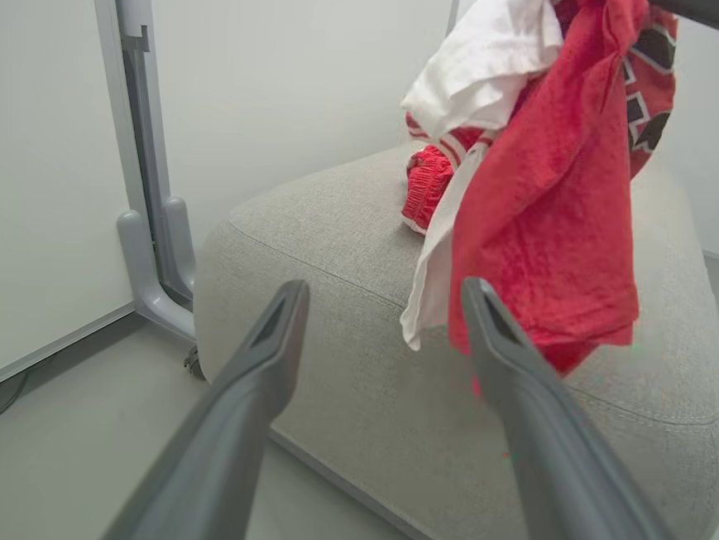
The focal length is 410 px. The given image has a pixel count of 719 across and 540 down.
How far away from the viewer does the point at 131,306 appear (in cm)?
73.5

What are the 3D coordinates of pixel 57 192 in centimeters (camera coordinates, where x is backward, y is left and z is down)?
(-56.4, 40.2, -10.4)

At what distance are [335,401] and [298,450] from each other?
0.538 feet

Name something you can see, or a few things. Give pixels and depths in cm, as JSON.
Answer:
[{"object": "jersey", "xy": [554, 225], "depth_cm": 20.8}]

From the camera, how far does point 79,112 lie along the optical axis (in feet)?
1.800

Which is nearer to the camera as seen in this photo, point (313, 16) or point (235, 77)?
point (235, 77)

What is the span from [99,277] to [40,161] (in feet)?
0.643

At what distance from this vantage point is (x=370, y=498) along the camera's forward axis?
1.482 ft

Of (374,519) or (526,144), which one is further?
(374,519)

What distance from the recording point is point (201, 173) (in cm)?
74.6

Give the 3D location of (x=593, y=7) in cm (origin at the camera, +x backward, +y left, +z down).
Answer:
(-17.4, -10.9, -12.3)

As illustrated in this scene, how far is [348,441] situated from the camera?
0.409 metres

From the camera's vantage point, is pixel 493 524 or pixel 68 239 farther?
pixel 68 239

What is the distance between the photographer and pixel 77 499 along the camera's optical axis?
52.3 centimetres

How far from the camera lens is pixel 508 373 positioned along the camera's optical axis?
0.240 ft

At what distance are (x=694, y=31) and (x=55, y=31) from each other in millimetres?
1324

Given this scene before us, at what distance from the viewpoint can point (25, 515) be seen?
50.2cm

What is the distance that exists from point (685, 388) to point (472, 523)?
0.681 ft
